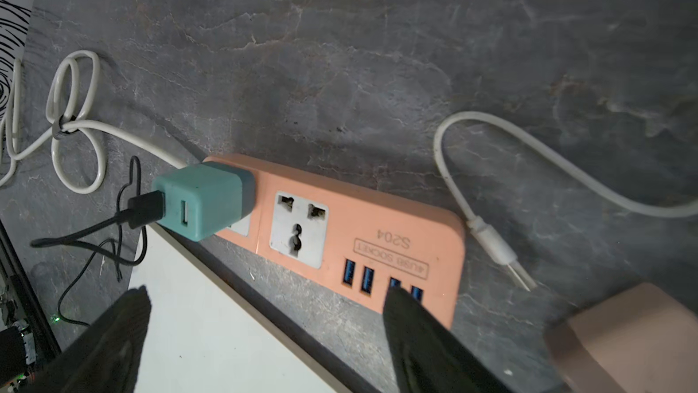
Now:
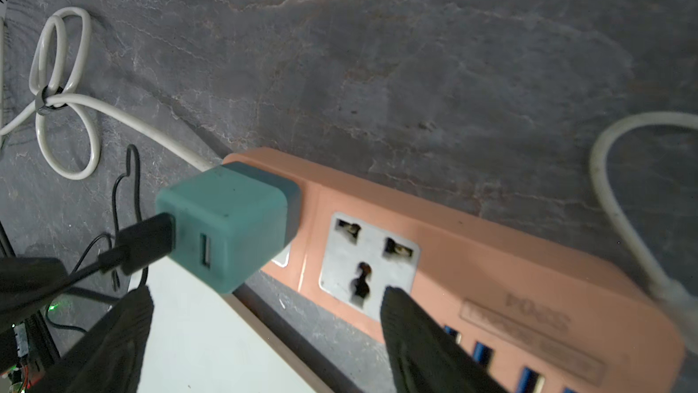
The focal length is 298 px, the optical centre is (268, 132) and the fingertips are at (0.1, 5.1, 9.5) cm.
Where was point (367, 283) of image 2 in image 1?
[299, 238]
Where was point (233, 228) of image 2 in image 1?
[202, 195]
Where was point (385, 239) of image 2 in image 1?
[308, 205]
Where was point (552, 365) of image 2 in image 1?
[403, 272]
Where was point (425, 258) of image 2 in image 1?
[332, 214]
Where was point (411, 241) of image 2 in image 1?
[324, 204]
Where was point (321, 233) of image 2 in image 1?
[269, 207]
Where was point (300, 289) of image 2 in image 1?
[257, 251]
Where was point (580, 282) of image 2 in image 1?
[413, 216]
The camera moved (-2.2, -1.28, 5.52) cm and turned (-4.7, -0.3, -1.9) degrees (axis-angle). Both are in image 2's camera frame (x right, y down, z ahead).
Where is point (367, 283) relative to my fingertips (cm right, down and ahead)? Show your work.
In image 1: (299, 238)
Lens distortion: small
Without the rotation = (299, 238) rotated by (4.7, 0.3, 1.9) degrees = (297, 212)
Parallax in y = 212 − 283 = -71 px
Pixels from centre = 212 − 132 = 80 px
Depth = (focal length × move down − pixels from centre × move ahead) / parallax = (298 × (-1.28) − 80 × 5.52) / (-71) = (-381.44 − 441.6) / (-71) = -823.04 / (-71) = 11.6 cm
Right of the camera ≈ 3.8 cm
Down from the camera ≈ 5.5 cm
From the fingertips = (right, down, depth) − fingertips = (3.8, 5.5, 11.6) − (0.1, 5.1, 9.5) = (3.7, 0.4, 2.1) cm
Would closing now pinch that exact spot? no
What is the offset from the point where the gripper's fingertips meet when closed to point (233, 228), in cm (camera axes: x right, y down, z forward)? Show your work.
In image 1: (202, 195)
Lens distortion: small
Without the rotation = (202, 195) rotated by (4.7, 0.3, 1.9) degrees = (203, 168)
Parallax in y = 168 − 228 = -60 px
Pixels from centre = 168 − 132 = 36 px
Depth = (focal length × move down − pixels from centre × move ahead) / parallax = (298 × (-1.28) − 36 × 5.52) / (-60) = (-381.44 − 198.72) / (-60) = -580.16 / (-60) = 9.7 cm
Right of the camera ≈ -1.2 cm
Down from the camera ≈ 2.9 cm
From the fingertips = (right, down, depth) − fingertips = (-1.2, 2.9, 9.7) − (0.1, 5.1, 9.5) = (-1.3, -2.2, 0.2) cm
Would closing now pinch that exact spot? no
